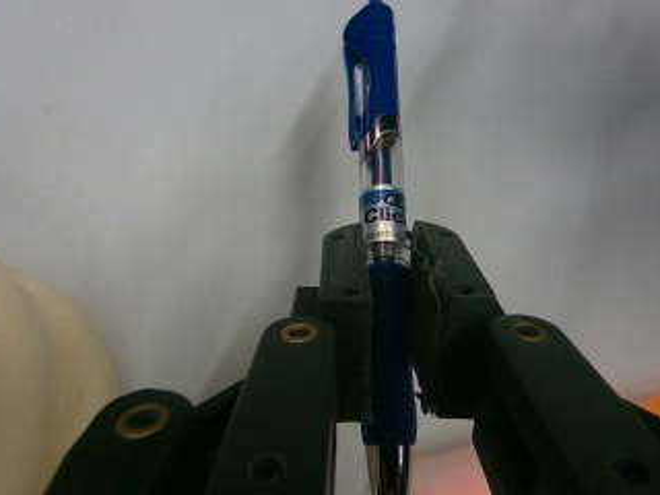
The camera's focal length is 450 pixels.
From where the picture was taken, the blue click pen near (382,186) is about 9.6 cm away.
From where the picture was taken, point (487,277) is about 15.8 cm away.
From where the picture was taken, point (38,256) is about 15.9 cm away.
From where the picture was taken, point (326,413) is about 5.4 cm away.
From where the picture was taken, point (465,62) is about 19.5 cm away.
